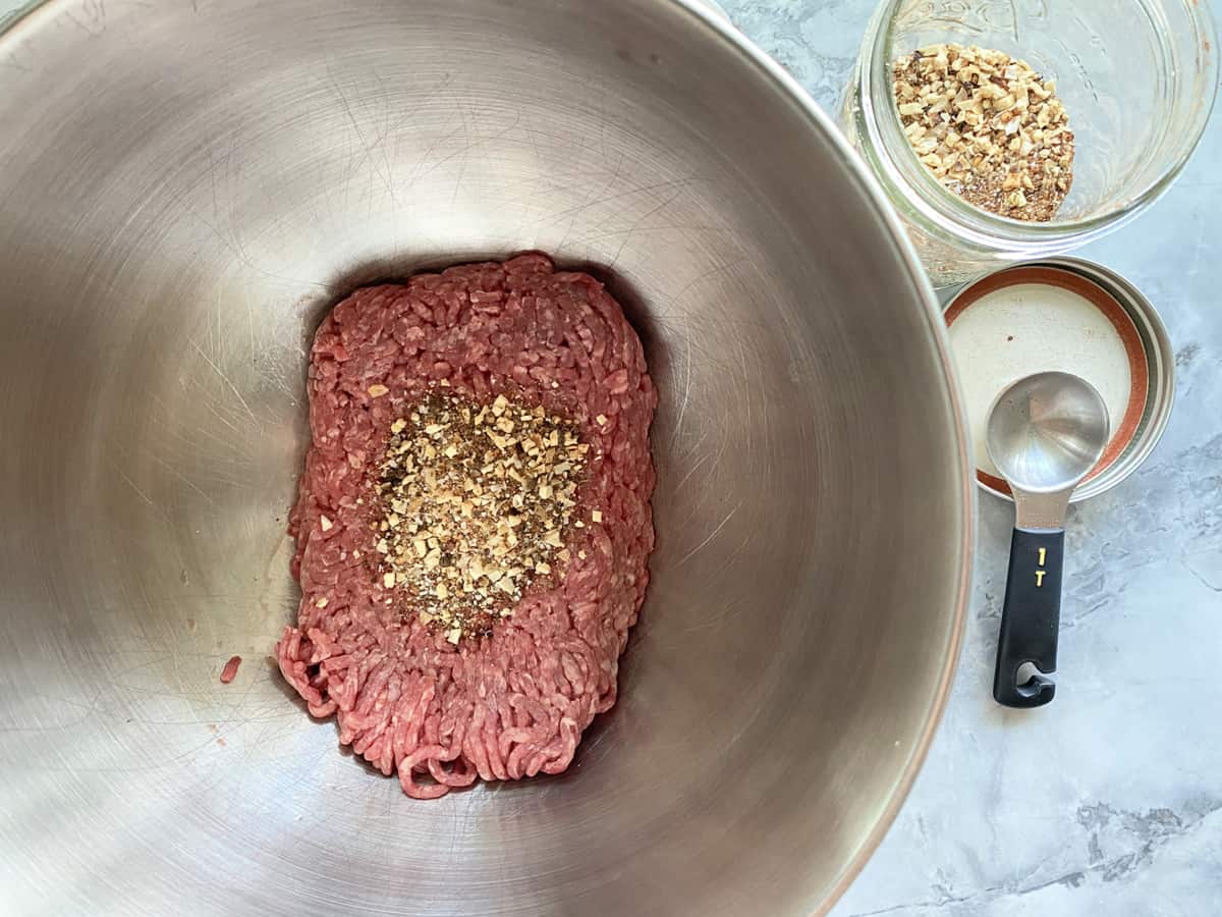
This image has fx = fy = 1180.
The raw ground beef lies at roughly 40 cm from the camera.
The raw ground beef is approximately 12 cm in width.
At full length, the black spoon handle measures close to 6 cm.
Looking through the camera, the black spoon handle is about 42 cm away.
